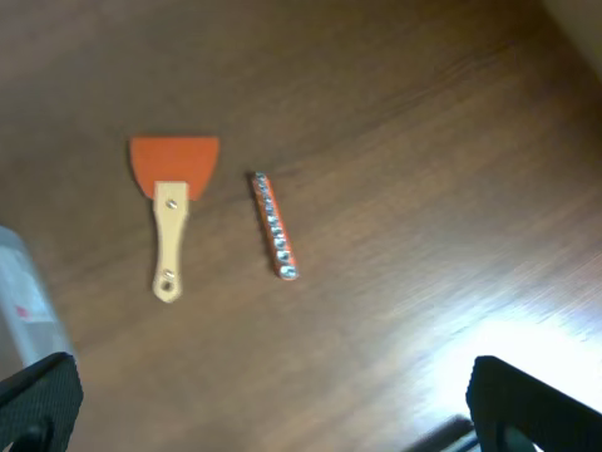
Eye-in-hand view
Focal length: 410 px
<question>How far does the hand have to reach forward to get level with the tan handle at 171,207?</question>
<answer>33.6 cm</answer>
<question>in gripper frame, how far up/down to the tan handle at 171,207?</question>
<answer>9.5 cm down</answer>
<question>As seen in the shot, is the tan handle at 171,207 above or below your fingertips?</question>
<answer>above</answer>
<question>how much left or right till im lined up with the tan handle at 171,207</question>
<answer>10.9 cm to the left</answer>
